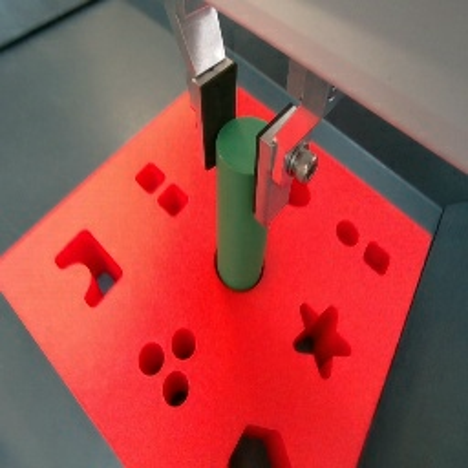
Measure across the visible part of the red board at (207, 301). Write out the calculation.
Real size ≈ 24.7 cm
Opposite edges: (31, 231), (386, 372)
Size in pixels = √((386 − 31)² + (372 − 231)²) = 382 px
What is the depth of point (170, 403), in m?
0.185
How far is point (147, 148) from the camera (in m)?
0.237
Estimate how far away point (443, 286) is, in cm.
25.1
